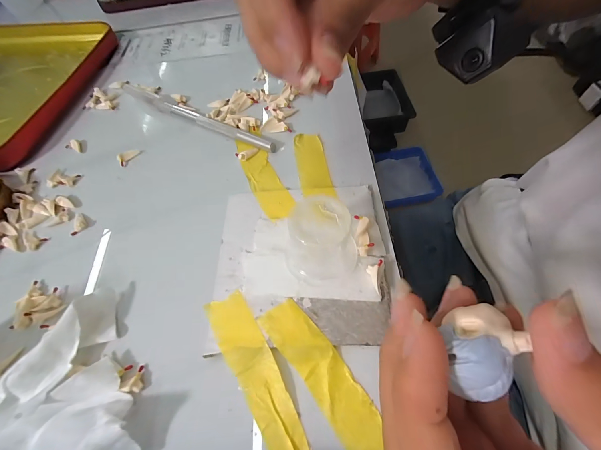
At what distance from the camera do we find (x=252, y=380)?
0.419 feet

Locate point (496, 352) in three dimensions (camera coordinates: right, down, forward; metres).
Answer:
(0.054, 0.035, 0.077)

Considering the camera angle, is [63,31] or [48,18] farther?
[48,18]

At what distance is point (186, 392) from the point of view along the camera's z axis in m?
0.13

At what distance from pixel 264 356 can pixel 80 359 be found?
92mm

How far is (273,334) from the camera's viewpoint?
5.24 inches

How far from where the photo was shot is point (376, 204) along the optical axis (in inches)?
6.59

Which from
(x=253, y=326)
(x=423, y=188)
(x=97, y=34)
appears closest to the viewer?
(x=253, y=326)

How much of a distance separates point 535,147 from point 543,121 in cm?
6.6

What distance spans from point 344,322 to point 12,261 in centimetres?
20.5

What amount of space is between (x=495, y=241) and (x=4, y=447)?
0.36 meters

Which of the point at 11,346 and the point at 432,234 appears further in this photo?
the point at 432,234

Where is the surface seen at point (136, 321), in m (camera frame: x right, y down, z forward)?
(-0.087, 0.051, 0.148)

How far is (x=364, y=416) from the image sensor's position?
11.7 cm

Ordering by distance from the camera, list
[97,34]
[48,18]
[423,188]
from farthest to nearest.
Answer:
[423,188]
[48,18]
[97,34]

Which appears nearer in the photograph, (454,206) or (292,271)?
(292,271)

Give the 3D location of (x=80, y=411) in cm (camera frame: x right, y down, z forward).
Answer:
(-9.8, 8.3, 12.5)

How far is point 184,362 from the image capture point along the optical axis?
137 millimetres

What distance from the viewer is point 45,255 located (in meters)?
0.17

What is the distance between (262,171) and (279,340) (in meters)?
0.11

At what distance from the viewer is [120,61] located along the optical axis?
11.06 inches

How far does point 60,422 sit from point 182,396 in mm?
52

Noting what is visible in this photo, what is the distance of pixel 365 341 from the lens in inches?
5.09
